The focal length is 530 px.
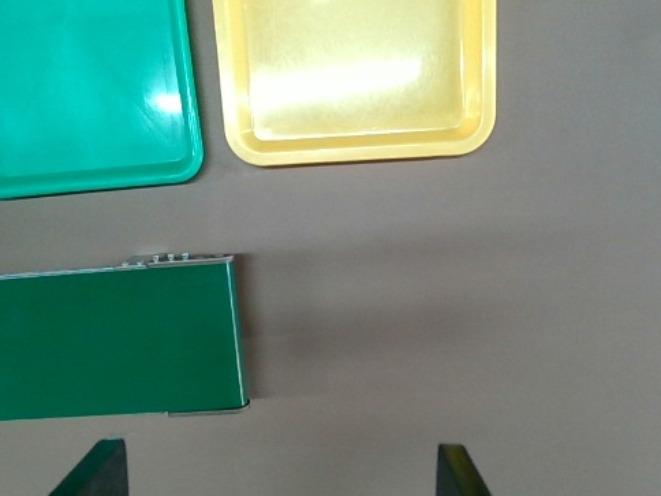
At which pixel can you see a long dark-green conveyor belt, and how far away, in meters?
[60,346], 0.516 meters

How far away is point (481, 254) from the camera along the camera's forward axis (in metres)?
0.57

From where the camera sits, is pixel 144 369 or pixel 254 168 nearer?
pixel 144 369

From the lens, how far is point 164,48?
535 mm

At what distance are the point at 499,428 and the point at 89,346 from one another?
0.46m

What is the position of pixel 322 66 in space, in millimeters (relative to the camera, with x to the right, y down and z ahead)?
(-8, -183, 538)

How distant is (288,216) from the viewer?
56.3cm

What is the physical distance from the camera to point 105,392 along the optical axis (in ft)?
1.72

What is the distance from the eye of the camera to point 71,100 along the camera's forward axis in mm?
544

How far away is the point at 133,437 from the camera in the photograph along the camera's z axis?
60.8 centimetres

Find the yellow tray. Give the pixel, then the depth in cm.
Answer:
[353,45], 53.4 cm

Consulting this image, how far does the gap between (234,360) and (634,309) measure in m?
0.43

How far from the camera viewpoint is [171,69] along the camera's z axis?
1.765ft

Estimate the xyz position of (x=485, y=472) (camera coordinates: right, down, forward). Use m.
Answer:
(0.182, 0.263, 0.612)

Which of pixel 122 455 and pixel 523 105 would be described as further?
pixel 523 105

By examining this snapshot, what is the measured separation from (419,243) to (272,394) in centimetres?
23.7

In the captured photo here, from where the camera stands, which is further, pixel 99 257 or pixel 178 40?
pixel 99 257

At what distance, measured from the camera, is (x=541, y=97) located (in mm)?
542

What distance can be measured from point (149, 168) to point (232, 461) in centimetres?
34.7
